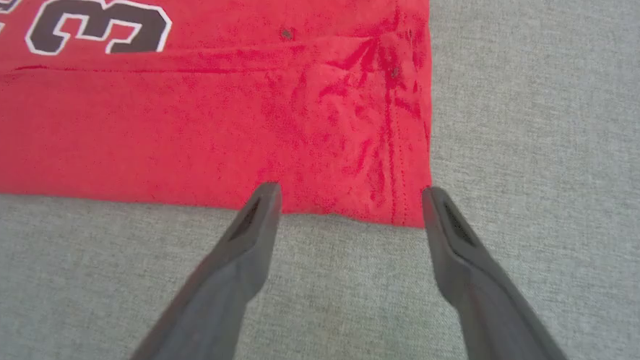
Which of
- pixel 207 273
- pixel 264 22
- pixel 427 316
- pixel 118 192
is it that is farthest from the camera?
pixel 264 22

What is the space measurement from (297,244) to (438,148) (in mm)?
82

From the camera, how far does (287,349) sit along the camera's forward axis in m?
0.155

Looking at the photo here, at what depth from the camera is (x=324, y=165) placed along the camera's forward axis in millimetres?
168

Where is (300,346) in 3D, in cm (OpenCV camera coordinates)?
(-0.8, 7.0, 15.5)

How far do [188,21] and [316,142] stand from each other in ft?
0.348

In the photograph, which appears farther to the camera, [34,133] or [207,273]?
[34,133]

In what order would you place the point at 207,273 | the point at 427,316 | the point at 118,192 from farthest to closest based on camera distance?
the point at 118,192 → the point at 427,316 → the point at 207,273

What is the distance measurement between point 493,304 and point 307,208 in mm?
105

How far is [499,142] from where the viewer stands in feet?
0.562

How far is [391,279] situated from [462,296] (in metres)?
0.083

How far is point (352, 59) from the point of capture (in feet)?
0.590

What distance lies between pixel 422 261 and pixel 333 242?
0.041 metres

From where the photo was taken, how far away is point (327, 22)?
19.2 centimetres

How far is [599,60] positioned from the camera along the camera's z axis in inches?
7.25

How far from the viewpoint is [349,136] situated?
169mm

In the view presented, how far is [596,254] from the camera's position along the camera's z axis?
0.156 metres

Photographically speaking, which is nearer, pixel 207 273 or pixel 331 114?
pixel 207 273

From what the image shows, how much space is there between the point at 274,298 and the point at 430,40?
0.495 feet

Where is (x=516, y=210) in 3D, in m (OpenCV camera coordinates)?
(0.092, 0.014, 0.162)

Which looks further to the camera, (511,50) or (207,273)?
(511,50)

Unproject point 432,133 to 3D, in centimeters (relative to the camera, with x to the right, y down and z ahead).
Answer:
(5.6, -2.3, 17.4)

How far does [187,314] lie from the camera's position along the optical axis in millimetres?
69
